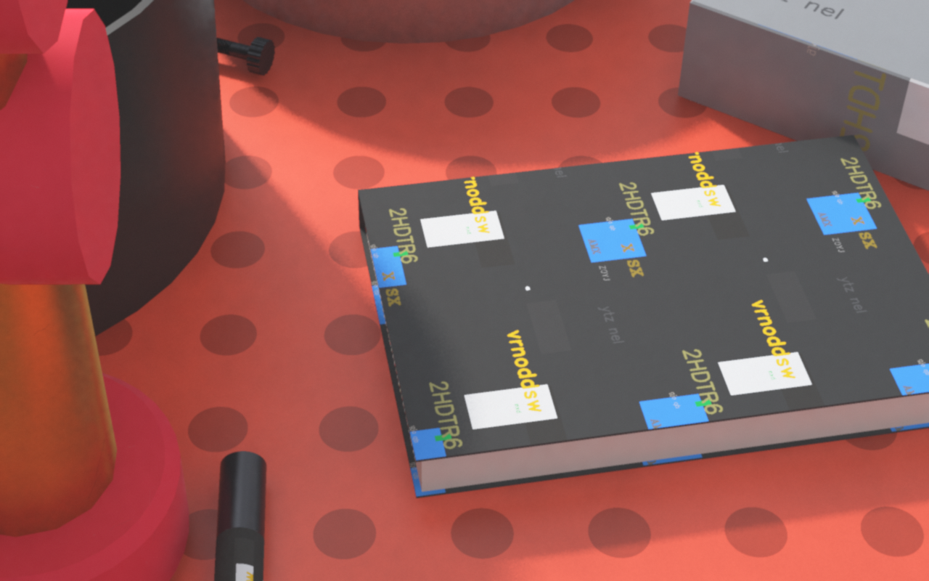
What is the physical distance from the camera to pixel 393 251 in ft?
1.923

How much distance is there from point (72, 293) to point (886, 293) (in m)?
0.277

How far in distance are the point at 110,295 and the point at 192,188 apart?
0.047 meters

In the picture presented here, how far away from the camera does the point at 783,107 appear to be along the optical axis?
0.653 metres

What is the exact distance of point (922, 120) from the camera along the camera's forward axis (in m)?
0.622

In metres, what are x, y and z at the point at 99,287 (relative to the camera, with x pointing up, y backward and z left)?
(0.001, -0.569, 0.120)

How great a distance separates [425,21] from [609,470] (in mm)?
223

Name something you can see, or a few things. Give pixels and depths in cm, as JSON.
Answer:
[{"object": "battery", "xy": [241, 518], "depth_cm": 51.0}]

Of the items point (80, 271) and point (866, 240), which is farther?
point (866, 240)

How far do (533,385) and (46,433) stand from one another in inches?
6.26

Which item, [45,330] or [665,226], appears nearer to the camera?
[45,330]

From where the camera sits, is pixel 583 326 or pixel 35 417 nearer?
pixel 35 417

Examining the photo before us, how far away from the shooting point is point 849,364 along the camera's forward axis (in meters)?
0.553

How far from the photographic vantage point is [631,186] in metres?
0.612

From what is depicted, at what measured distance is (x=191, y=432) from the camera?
0.552 m

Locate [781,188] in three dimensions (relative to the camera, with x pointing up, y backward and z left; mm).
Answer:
(36, -613, -112)

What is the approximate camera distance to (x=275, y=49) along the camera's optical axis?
69.6cm

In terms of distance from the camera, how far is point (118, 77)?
1.717 ft
